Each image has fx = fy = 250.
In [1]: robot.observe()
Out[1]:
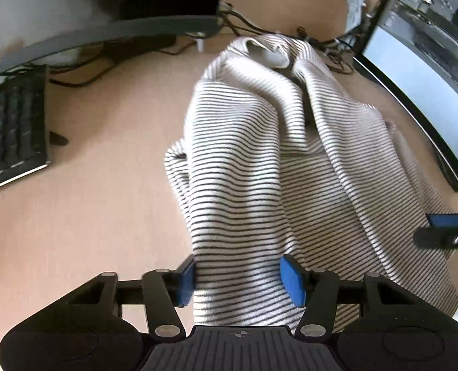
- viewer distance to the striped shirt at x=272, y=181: 16 centimetres
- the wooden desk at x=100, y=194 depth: 19 centimetres
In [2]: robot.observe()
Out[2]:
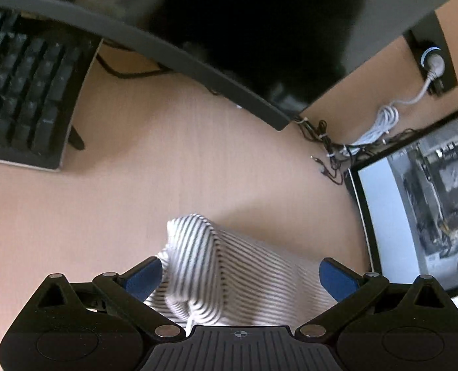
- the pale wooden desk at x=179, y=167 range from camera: 24 centimetres
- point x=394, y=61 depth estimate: 35 centimetres
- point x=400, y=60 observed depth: 34 centimetres
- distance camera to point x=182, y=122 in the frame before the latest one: 25 centimetres
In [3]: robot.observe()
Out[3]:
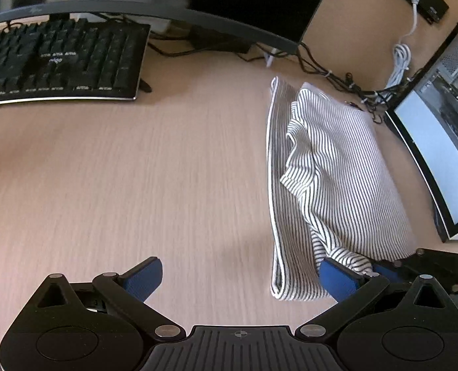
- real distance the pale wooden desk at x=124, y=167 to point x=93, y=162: 3 centimetres
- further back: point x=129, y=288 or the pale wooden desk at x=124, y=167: The pale wooden desk at x=124, y=167
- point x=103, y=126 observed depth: 23 centimetres
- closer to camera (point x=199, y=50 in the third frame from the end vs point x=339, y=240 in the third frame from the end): Point x=339, y=240 in the third frame from the end
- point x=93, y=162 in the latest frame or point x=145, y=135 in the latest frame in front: Point x=93, y=162 in the latest frame
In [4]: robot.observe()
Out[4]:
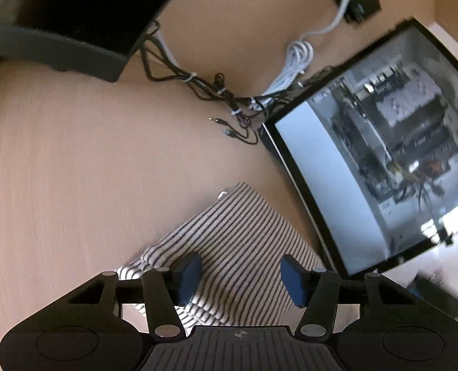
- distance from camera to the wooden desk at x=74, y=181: 17 centimetres
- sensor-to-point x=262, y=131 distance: 48 centimetres
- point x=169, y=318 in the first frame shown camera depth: 7 centimetres
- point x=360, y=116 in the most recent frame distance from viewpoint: 37 centimetres
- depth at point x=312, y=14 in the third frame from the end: 14 centimetres
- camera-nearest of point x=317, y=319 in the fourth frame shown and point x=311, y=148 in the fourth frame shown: Point x=317, y=319 in the fourth frame shown
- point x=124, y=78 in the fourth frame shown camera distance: 27 centimetres
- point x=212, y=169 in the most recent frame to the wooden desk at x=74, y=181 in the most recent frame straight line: 17 centimetres
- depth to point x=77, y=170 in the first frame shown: 20 centimetres
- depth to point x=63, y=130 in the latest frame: 18 centimetres
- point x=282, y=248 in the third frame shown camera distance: 21 centimetres
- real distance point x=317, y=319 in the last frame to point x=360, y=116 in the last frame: 40 centimetres
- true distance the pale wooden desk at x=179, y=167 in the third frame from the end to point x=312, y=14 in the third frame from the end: 18 centimetres
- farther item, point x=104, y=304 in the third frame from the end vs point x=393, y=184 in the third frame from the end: Point x=393, y=184 in the third frame from the end
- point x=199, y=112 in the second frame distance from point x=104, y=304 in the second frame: 25 centimetres
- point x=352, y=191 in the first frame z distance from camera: 19 centimetres
